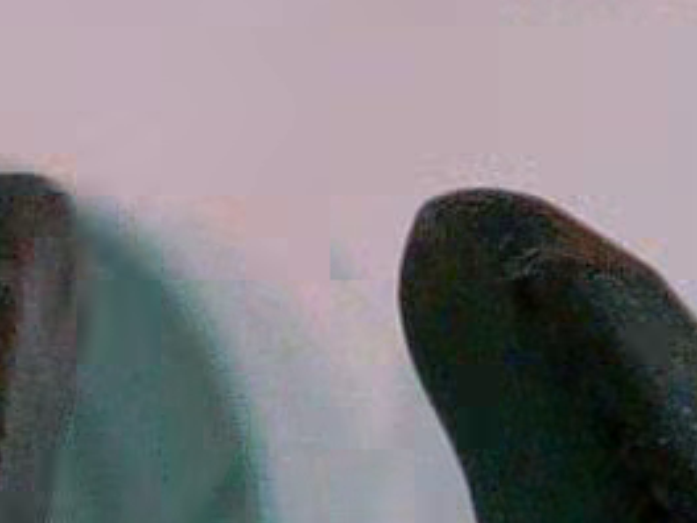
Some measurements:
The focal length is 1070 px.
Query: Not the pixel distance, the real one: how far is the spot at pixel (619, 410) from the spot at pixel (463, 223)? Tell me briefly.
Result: Approximately 24 millimeters.
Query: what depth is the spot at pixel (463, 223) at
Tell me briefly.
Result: Close to 91 millimeters.
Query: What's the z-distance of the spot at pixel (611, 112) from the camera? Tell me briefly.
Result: Somewhere near 219 millimeters.
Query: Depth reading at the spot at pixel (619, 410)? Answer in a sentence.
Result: I'd say 72 millimeters.
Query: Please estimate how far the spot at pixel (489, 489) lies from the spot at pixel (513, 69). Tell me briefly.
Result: About 156 millimeters, straight-line.
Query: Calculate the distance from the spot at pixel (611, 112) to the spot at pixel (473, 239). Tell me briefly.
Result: Somewhere around 140 millimeters.
